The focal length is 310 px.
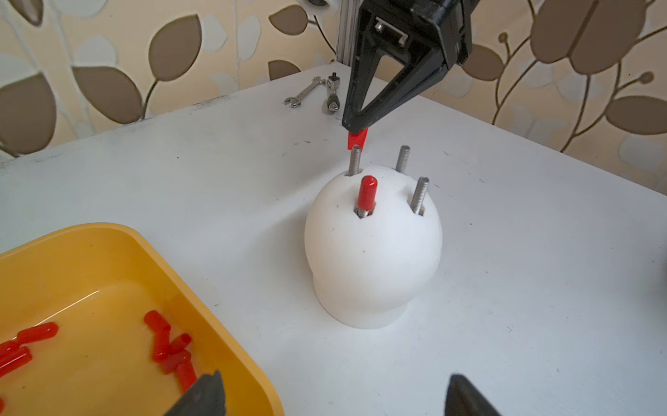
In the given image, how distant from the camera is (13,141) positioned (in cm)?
41.0

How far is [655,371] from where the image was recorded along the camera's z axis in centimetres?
27.6

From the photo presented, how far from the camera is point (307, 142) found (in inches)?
19.66

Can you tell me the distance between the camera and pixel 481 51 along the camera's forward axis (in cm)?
63.7

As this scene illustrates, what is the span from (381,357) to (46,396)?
0.25 metres

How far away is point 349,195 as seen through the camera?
0.790 ft

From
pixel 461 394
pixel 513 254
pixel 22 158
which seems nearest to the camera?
pixel 461 394

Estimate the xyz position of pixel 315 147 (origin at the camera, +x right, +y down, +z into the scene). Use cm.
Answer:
(-2.9, -8.9, 49.2)

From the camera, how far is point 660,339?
0.986ft

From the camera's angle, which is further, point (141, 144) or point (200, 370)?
point (141, 144)

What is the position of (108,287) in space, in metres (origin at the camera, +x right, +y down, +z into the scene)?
(-0.201, 0.067, 0.278)

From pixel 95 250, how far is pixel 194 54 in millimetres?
402

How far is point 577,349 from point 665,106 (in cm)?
45.9

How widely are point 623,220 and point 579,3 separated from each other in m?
0.34

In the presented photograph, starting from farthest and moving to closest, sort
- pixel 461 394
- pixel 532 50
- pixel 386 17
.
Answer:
pixel 532 50 → pixel 386 17 → pixel 461 394

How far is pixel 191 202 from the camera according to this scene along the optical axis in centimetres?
37.5

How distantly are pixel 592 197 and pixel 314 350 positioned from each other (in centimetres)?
46.7

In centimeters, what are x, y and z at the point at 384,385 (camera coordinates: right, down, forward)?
(4.0, 13.2, 24.7)

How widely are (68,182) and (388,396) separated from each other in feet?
1.39

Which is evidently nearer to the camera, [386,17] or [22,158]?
[386,17]

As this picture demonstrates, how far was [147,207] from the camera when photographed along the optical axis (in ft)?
1.20

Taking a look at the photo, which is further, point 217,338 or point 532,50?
point 532,50

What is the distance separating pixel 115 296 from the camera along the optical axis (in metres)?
0.27
